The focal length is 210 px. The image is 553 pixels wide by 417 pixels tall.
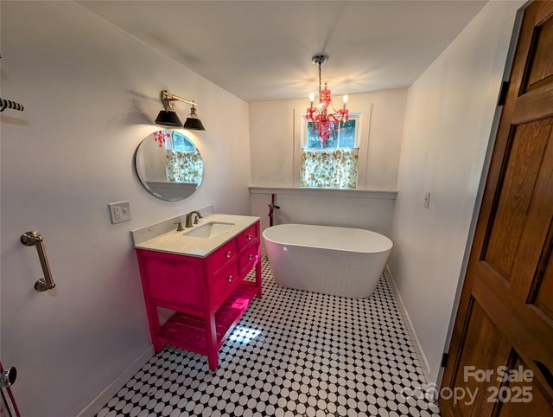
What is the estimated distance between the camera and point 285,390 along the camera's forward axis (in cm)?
138

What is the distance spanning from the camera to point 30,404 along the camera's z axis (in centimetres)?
99

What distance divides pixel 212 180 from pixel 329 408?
2060 mm

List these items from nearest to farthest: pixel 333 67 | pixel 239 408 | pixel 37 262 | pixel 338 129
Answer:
pixel 37 262 < pixel 239 408 < pixel 333 67 < pixel 338 129

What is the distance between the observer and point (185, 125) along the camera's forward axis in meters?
1.67

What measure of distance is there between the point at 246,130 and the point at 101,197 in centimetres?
209

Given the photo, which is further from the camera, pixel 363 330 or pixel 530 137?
pixel 363 330

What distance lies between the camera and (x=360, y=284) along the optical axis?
2.19 m

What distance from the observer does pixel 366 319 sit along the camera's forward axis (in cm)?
198

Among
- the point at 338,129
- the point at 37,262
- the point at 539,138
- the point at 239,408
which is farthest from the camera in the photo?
the point at 338,129

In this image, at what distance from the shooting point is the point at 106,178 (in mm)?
1234

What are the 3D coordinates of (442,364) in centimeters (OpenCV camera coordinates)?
(100, 94, 126)

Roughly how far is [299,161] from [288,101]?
0.79m

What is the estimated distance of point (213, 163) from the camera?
2244 millimetres

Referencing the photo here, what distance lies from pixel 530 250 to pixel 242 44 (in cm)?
182

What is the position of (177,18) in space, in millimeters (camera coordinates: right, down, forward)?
(-550, -1054, 1162)

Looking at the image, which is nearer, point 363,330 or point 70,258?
point 70,258

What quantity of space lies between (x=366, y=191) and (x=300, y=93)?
57.9 inches

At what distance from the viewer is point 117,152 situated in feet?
4.22

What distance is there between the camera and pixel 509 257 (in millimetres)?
829

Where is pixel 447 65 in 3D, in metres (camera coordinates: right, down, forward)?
(1.20, -1.01, 1.47)

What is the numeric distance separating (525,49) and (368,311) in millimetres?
2077

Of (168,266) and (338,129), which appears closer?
(168,266)
